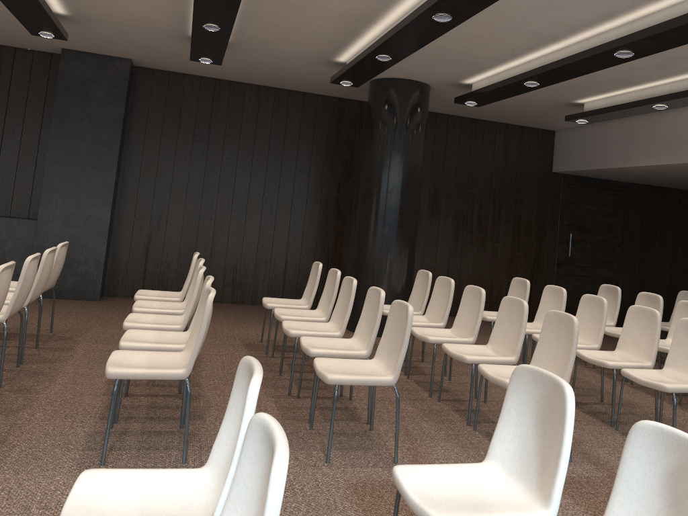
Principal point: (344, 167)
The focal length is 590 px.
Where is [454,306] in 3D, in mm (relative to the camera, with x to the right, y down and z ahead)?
(1728, 2183, 9205)

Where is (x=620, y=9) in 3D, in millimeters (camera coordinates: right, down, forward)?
(2080, -1184, 4430)

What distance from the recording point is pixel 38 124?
7752mm

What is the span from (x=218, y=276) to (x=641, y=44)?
6.06m

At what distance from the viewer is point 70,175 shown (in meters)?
7.46

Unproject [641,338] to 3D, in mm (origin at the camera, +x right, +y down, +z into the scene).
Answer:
(2507, 1446, 4954)

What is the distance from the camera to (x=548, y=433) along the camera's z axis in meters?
2.19

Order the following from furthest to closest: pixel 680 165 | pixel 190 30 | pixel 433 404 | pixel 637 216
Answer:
pixel 637 216 → pixel 680 165 → pixel 190 30 → pixel 433 404

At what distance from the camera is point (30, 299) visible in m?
4.71

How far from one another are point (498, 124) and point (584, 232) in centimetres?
240

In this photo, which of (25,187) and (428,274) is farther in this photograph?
(25,187)

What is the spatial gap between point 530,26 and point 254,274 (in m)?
5.22

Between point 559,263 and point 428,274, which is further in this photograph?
point 559,263

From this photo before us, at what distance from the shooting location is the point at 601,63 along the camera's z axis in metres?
5.05

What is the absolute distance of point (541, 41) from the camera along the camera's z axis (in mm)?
5364

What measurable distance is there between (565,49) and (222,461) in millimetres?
4707

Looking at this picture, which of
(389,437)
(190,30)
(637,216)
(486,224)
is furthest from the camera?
(637,216)

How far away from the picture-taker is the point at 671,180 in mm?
9242

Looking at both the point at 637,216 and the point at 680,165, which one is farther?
the point at 637,216

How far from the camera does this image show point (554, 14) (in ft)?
15.3

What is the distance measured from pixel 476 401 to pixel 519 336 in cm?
77

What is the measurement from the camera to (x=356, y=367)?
12.4 ft

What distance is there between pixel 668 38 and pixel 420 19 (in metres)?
1.80
